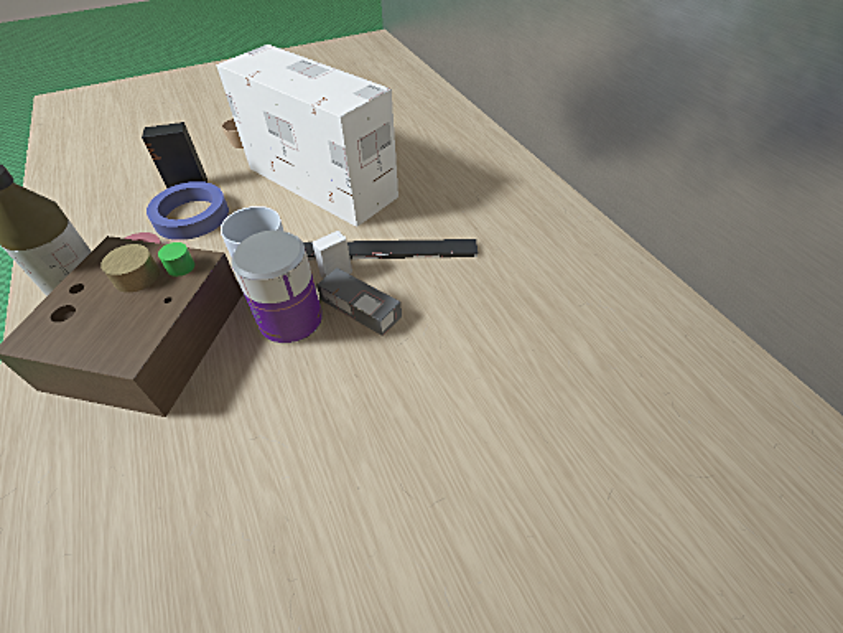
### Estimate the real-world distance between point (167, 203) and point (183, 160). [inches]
3

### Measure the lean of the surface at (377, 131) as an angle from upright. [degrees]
0

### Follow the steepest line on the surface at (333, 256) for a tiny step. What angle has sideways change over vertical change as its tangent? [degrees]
1

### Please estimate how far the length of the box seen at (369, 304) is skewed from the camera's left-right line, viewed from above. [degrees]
36

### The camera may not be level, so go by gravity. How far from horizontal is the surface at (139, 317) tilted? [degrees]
0

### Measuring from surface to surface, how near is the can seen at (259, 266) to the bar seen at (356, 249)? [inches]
3

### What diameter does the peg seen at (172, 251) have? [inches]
1

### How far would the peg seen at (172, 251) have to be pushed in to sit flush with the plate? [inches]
1

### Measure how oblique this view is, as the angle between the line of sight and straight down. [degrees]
40

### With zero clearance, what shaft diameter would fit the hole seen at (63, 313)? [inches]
1

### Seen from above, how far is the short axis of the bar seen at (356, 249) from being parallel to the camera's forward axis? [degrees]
0

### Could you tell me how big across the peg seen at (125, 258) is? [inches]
2

